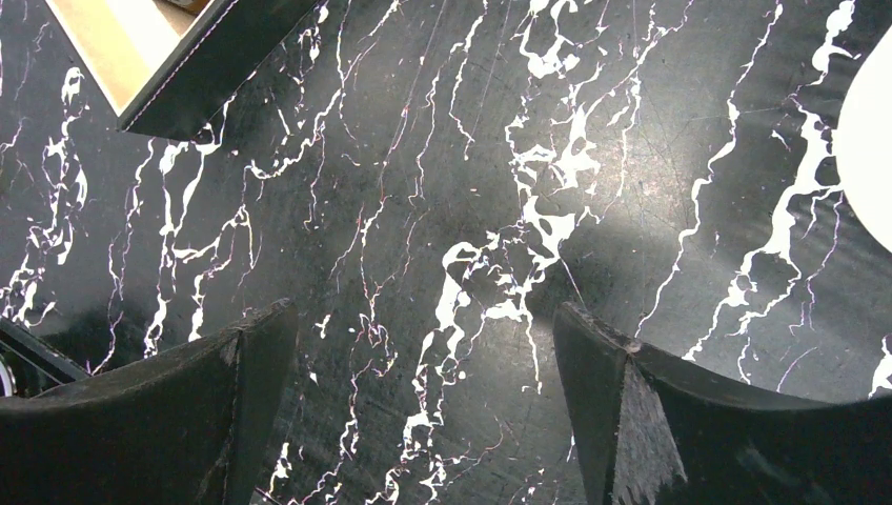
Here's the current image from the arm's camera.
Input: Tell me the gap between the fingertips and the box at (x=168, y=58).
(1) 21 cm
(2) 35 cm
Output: 1
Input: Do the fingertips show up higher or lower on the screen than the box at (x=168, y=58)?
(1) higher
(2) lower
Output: 2
